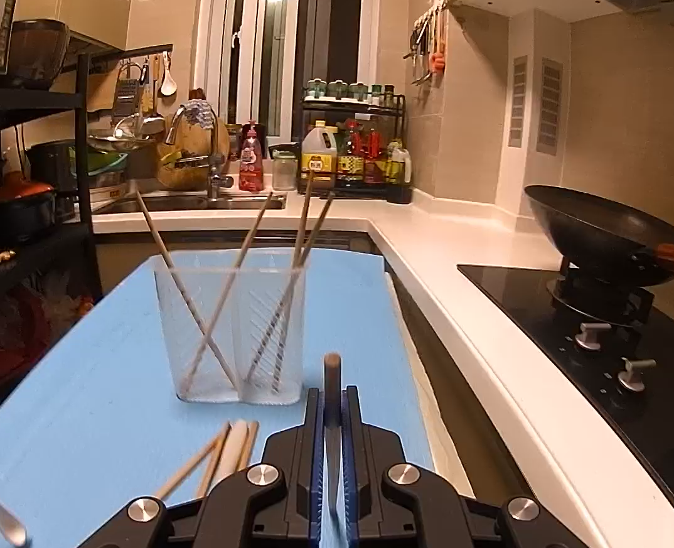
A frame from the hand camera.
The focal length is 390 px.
[request] How much is the distance from the wooden chopstick at (332, 398) to the spot at (358, 88)? Measure in cm.
[reply] 145.8
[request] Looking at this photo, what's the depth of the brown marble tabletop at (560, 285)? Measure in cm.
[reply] brown marble tabletop not visible
[request] Find the blue tabletop. Give the pixel, then the depth in cm.
[reply] (93, 430), 31.9cm
